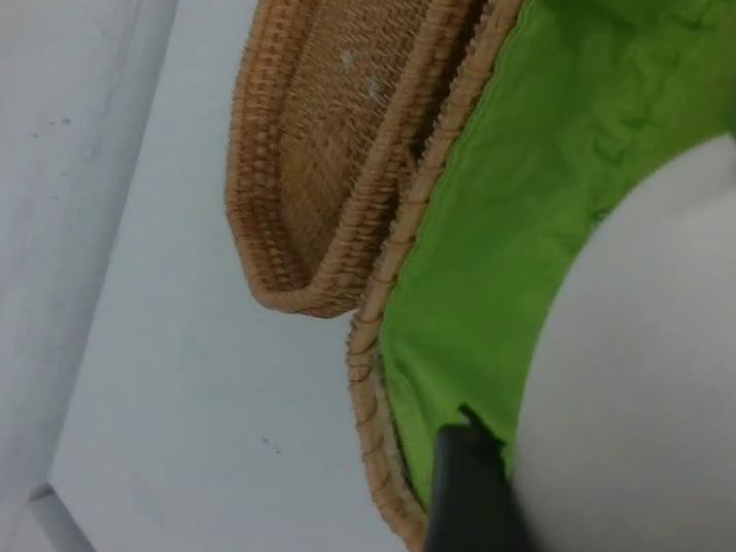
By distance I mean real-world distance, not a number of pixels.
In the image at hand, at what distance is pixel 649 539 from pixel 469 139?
0.618 feet

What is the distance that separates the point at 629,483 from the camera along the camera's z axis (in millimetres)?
84

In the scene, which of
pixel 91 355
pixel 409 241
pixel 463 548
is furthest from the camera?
pixel 91 355

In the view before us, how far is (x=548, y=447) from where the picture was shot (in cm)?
9.2

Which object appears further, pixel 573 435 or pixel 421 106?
pixel 421 106

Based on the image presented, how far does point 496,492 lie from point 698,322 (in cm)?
2.7

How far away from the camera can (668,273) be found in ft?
0.275

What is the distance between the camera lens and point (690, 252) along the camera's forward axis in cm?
8.3

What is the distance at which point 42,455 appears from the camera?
2.272 ft

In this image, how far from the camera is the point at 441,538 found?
8.6 cm

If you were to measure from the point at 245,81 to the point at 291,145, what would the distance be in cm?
4.0

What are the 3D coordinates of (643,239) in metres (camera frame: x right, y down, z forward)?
(0.026, -0.003, 0.088)

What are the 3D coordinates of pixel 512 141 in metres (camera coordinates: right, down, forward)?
(0.043, -0.040, 0.276)

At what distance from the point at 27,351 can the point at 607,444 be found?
598 mm

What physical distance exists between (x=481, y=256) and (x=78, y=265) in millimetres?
387

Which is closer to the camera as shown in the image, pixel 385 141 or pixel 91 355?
pixel 385 141

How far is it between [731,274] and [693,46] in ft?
0.716

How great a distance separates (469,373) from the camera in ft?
0.985

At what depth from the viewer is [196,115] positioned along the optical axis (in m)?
0.530

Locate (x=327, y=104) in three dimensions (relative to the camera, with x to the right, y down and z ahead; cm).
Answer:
(-1.7, -7.2, 38.6)

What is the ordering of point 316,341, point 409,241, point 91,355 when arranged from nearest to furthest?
point 409,241, point 316,341, point 91,355

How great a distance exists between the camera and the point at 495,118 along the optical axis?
26.3 centimetres

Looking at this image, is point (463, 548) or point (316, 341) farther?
point (316, 341)
